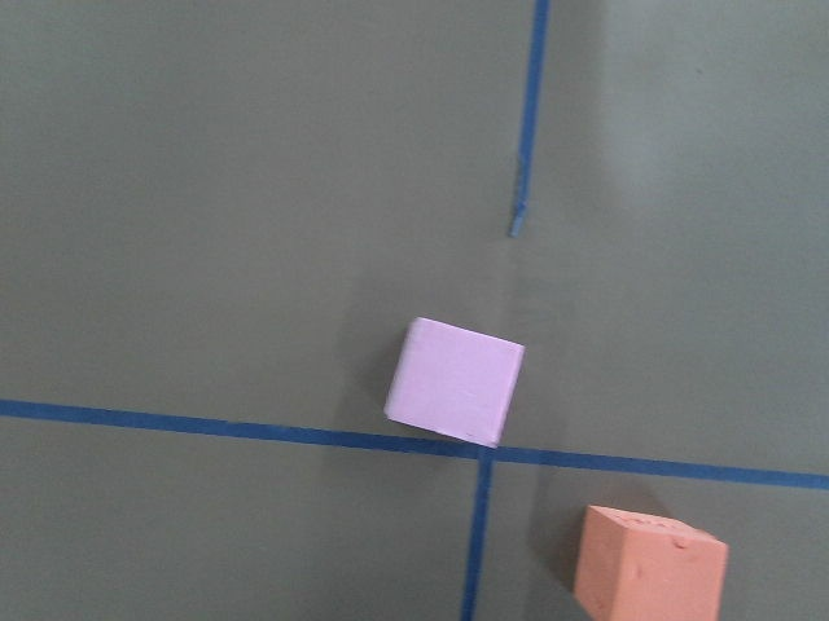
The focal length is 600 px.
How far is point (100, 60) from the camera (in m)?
0.387
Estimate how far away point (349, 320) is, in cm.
39.0
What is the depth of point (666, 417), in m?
0.403
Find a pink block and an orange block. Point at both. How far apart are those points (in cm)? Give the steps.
Pink block: pixel (454, 384), depth: about 33.4 cm
Orange block: pixel (649, 568), depth: about 33.6 cm
Offset across the image: about 15.1 cm
Depth offset = 33.6 - 33.4 = 0.2 cm
Distance = sqrt(offset across the image^2 + depth offset^2) = sqrt(15.1^2 + 0.2^2) = 15.1 cm
